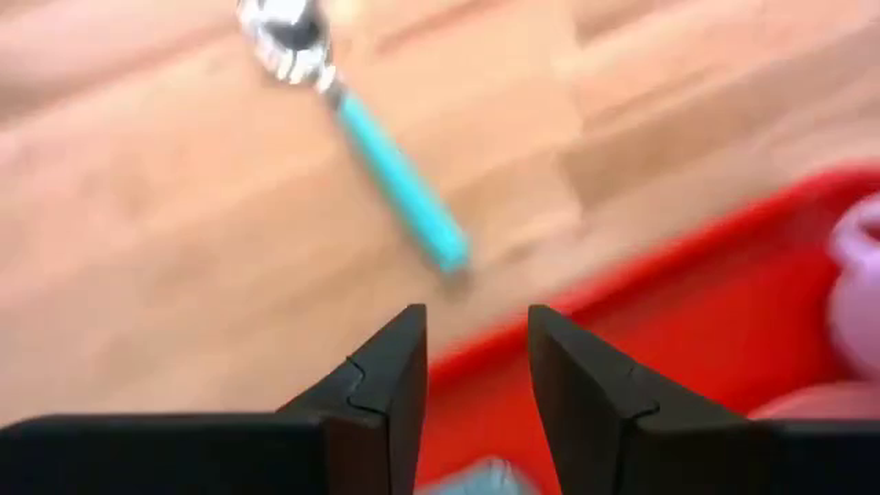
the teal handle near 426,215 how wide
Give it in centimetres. Approximately 2 centimetres.
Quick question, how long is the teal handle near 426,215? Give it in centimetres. I make the teal handle near 426,215 about 12 centimetres.
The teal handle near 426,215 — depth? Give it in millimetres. I'd estimate 249 millimetres.
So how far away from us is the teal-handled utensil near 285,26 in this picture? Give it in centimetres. Somewhere near 26 centimetres.
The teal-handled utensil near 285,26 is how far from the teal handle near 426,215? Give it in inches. Approximately 5 inches.
